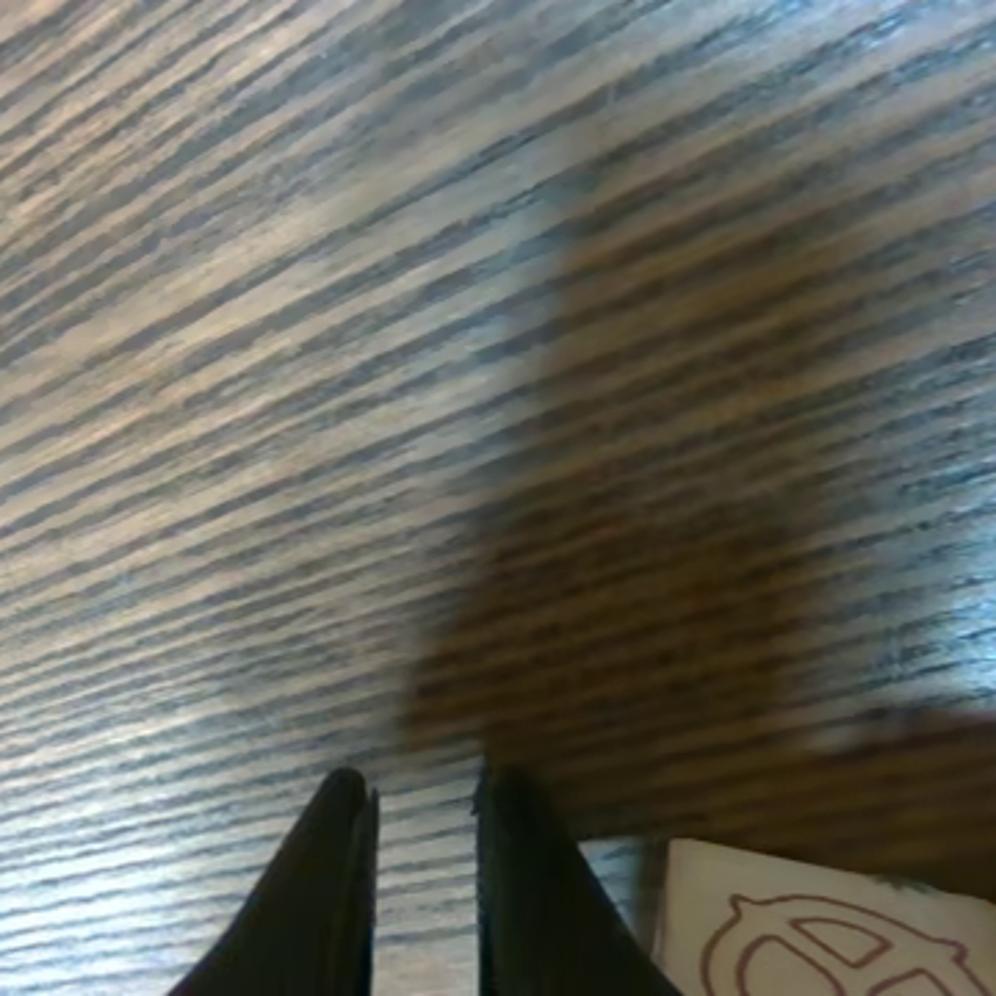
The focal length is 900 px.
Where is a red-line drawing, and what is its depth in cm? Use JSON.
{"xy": [864, 953], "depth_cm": 7.6}
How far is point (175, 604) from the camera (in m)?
0.100
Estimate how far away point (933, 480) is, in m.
0.073
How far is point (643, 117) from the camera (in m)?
0.070
